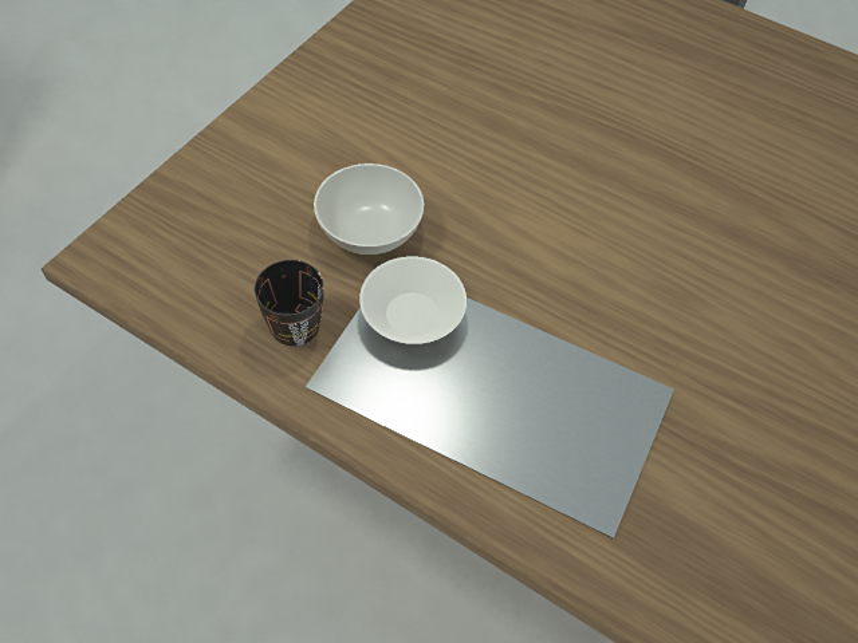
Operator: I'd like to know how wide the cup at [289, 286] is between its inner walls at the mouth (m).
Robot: Roughly 0.074m
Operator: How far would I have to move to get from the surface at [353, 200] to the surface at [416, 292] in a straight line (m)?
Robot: Roughly 0.161m
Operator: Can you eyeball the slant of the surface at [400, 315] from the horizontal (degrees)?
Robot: Roughly 0 degrees
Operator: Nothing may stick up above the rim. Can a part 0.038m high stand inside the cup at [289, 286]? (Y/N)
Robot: Y
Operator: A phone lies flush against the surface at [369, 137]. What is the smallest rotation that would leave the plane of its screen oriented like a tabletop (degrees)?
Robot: Roughly 0 degrees
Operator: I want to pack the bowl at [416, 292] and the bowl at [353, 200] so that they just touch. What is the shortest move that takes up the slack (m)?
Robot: Roughly 0.015m
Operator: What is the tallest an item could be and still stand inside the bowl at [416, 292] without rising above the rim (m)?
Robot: Roughly 0.032m
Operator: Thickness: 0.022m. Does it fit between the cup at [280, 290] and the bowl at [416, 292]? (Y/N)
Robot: Y
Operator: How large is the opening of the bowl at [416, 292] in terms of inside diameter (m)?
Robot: Roughly 0.118m
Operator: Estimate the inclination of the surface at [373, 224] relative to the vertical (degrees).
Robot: Roughly 90 degrees
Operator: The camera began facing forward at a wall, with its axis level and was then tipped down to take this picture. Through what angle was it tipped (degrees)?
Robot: Roughly 56 degrees
